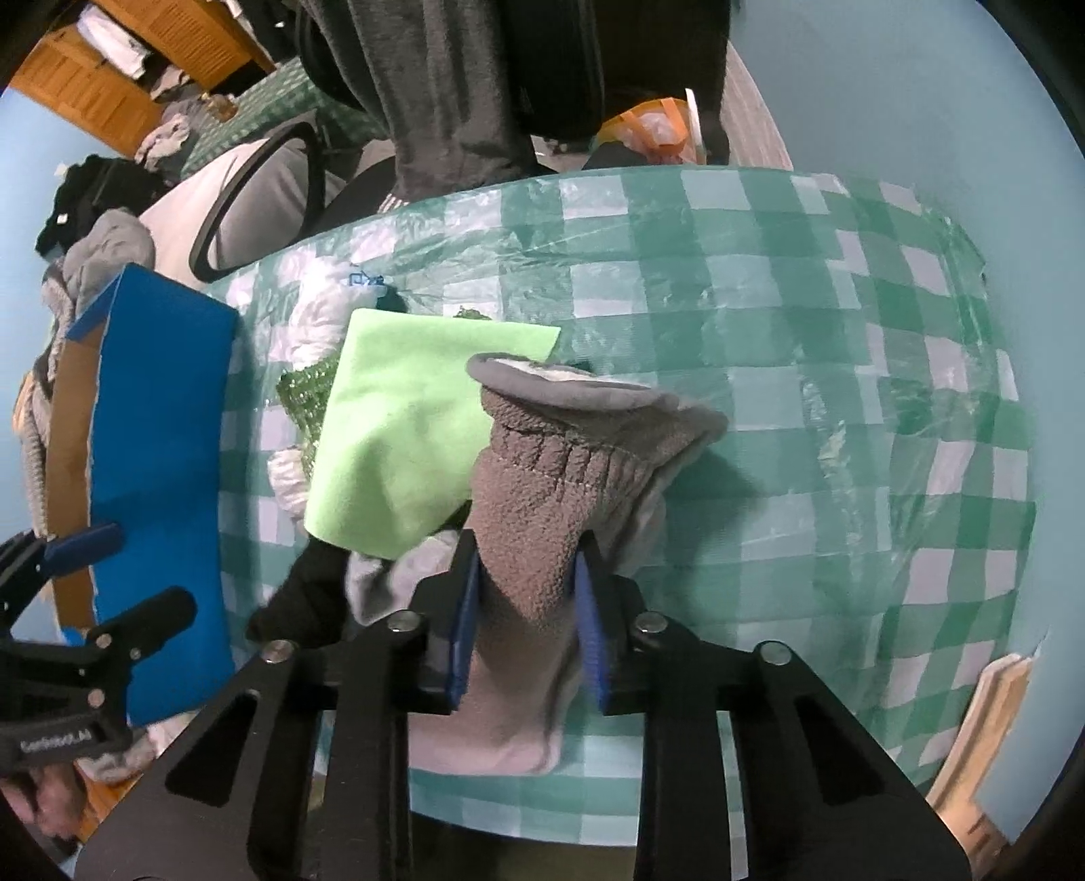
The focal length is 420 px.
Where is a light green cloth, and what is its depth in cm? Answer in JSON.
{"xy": [405, 432], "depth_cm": 15.4}
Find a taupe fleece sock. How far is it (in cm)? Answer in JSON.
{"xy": [582, 451], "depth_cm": 11.4}
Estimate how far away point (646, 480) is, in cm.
12.4
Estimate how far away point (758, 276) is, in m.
0.18
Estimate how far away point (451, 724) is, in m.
0.14
